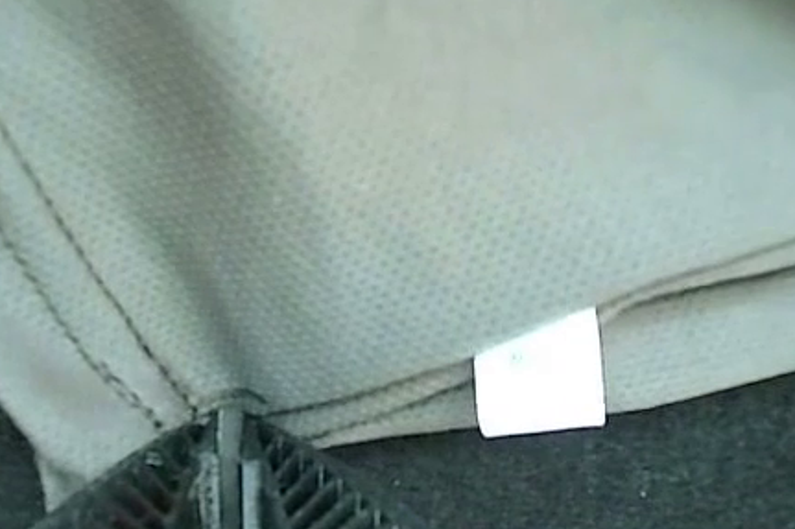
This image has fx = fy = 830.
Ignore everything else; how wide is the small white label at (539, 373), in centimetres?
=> 2.5 centimetres
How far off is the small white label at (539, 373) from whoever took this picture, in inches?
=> 6.1 inches
